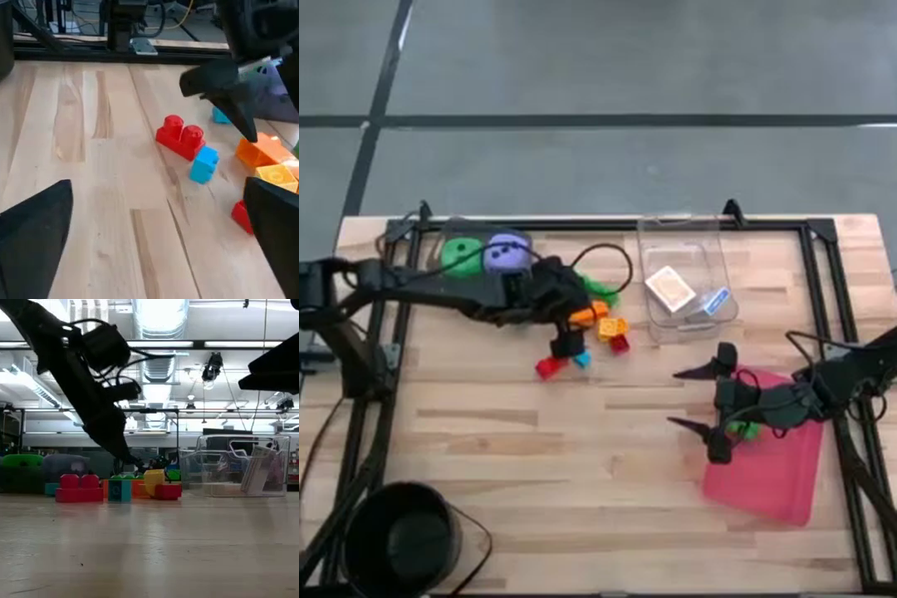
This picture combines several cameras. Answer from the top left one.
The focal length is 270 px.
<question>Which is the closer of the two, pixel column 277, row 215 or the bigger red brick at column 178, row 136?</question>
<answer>pixel column 277, row 215</answer>
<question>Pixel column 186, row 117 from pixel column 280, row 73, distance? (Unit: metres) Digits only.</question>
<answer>0.159</answer>
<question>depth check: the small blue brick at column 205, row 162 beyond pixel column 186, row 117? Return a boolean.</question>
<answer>False</answer>
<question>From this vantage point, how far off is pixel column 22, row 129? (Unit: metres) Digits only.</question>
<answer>0.372</answer>
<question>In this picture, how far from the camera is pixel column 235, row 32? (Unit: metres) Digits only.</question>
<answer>0.280</answer>
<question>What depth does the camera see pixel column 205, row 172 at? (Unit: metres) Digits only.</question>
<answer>0.325</answer>
